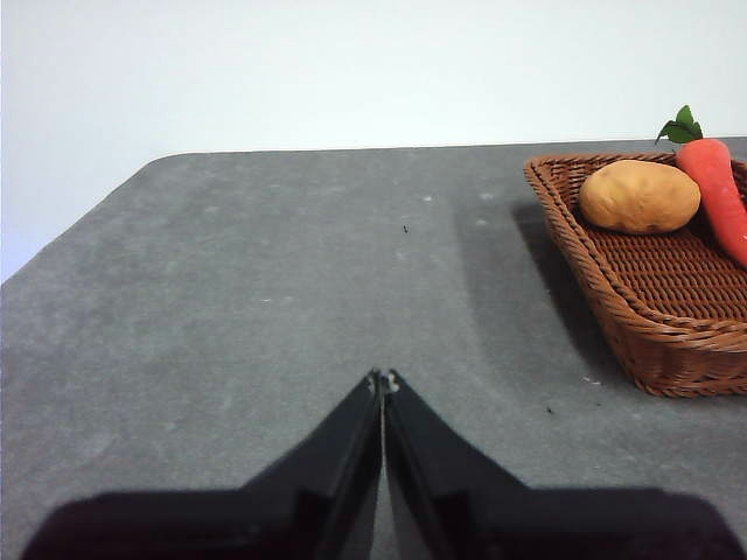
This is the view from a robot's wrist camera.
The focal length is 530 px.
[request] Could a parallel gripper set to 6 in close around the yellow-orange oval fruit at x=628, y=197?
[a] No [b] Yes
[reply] b
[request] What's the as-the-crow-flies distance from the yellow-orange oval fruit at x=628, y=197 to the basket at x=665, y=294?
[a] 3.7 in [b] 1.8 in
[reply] a
